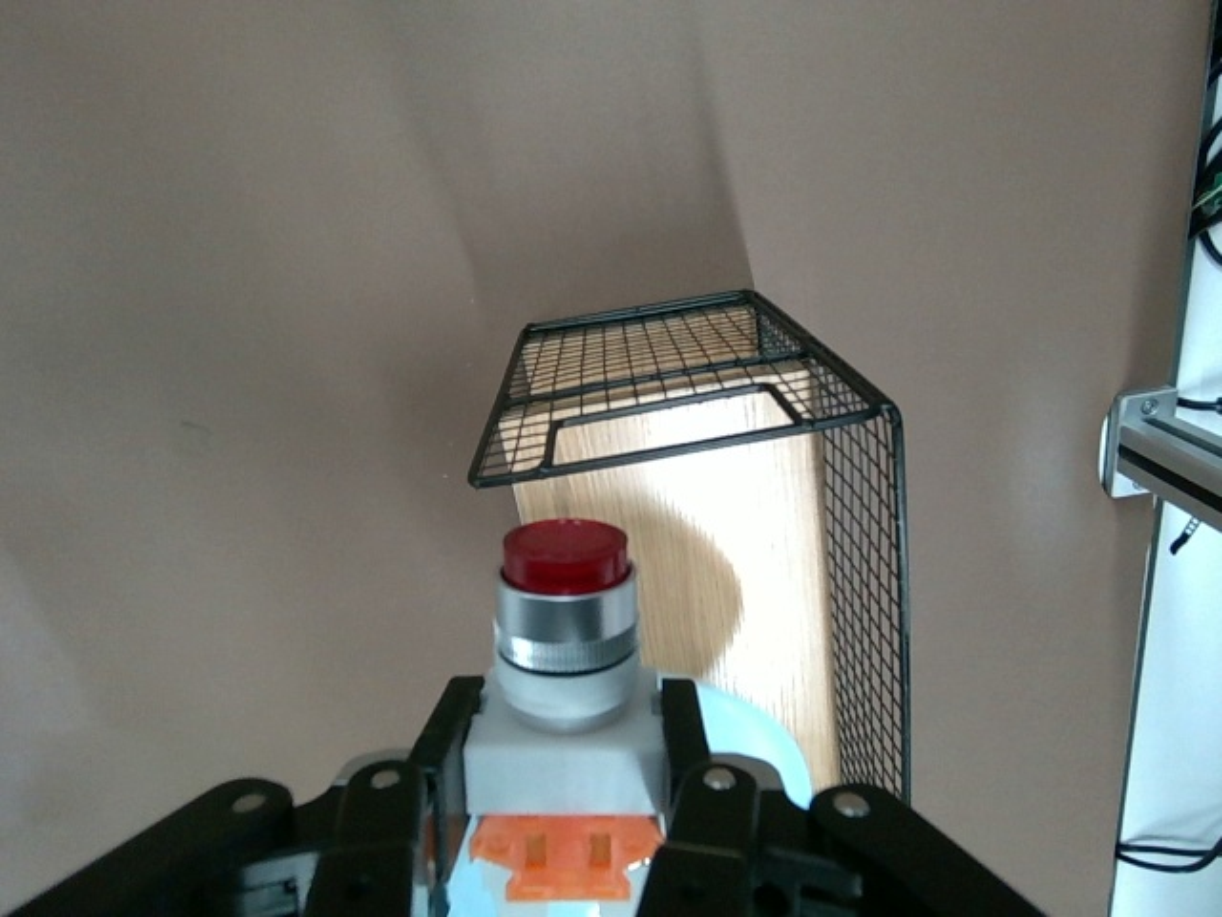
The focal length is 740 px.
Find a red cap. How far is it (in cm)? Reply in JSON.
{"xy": [566, 554], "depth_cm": 13.6}
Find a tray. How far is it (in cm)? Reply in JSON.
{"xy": [766, 518], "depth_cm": 37.6}
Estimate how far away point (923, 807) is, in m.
0.67
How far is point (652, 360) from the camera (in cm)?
38.1
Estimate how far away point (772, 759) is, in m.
0.23
